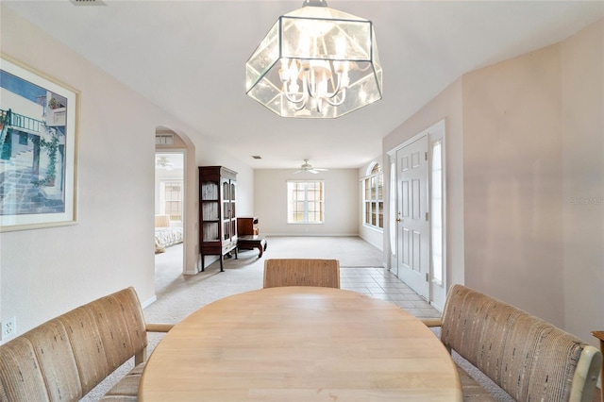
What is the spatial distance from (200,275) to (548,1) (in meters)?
4.70

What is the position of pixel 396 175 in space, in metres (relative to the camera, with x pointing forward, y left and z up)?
(3.94, -1.45, 0.38)

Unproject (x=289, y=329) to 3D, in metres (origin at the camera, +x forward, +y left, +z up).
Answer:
(0.99, 0.05, -0.49)

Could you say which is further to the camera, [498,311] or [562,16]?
[562,16]

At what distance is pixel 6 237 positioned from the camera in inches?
61.1

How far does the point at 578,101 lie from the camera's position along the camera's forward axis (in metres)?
1.87

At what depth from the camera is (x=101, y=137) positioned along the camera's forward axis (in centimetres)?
226

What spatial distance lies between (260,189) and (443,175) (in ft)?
22.3

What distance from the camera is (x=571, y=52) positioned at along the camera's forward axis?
1.90 m

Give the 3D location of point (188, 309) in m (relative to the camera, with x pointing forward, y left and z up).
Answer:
(2.85, 1.25, -1.20)

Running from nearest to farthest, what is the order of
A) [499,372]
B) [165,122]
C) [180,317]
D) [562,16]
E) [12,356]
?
[12,356]
[499,372]
[562,16]
[180,317]
[165,122]

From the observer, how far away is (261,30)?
1.75 m

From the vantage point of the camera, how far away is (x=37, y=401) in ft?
2.43

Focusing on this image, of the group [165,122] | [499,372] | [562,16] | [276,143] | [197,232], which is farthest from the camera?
[276,143]

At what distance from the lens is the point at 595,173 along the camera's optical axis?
1.75 metres

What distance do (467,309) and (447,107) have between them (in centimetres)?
217

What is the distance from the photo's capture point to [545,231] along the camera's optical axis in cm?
203

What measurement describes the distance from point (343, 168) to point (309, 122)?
17.0ft

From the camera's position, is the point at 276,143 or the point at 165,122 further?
the point at 276,143

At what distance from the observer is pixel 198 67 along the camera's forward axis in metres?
2.19

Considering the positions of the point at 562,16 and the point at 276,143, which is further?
the point at 276,143

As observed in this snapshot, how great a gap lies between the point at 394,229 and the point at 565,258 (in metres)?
2.23

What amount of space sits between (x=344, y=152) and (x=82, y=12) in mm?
4941
